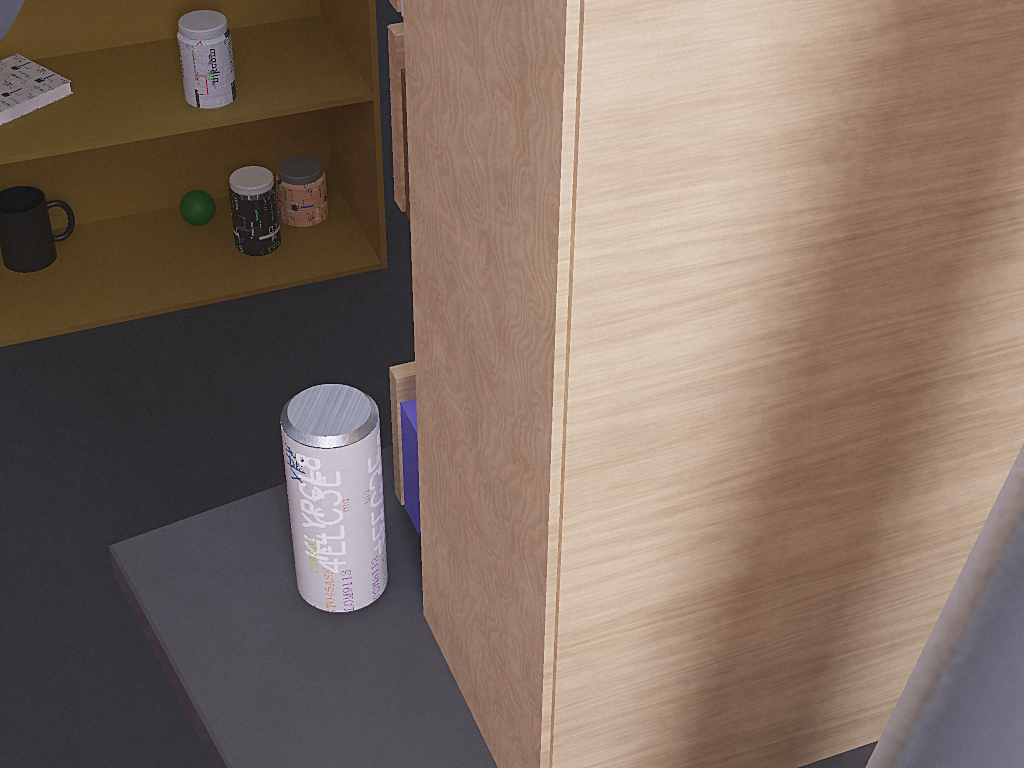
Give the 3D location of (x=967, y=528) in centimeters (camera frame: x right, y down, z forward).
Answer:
(22.0, 7.0, 77.6)

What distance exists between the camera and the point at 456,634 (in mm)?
865

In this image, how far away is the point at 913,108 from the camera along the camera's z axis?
60.1 centimetres

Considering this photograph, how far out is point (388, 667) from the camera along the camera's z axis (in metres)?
0.898

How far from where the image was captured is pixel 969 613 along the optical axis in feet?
1.303

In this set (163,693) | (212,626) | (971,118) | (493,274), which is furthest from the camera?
(163,693)

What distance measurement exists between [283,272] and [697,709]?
5.802 feet

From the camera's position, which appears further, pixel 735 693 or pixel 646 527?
pixel 735 693

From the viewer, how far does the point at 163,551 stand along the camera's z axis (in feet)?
3.176

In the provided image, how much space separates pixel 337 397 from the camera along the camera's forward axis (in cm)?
87.3

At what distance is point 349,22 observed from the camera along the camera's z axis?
7.671ft

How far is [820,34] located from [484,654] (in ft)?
1.258

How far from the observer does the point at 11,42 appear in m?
2.344

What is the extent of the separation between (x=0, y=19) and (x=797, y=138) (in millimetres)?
369

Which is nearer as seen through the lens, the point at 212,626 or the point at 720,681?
the point at 720,681

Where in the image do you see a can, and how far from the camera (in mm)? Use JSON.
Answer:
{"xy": [335, 496], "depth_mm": 868}

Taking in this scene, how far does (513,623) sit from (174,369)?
1613 millimetres

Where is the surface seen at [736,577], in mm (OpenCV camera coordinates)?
(102, 88, 730)
